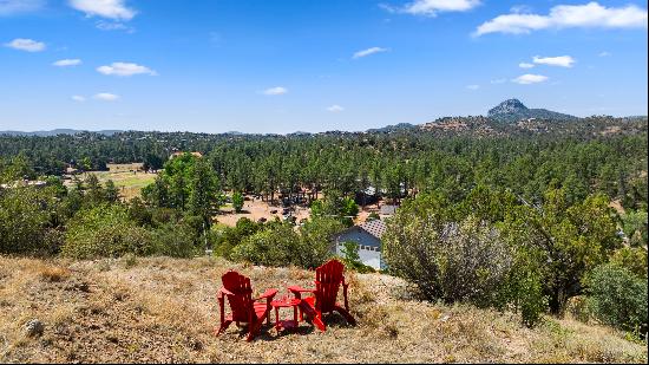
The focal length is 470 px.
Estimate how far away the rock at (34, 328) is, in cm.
771.5
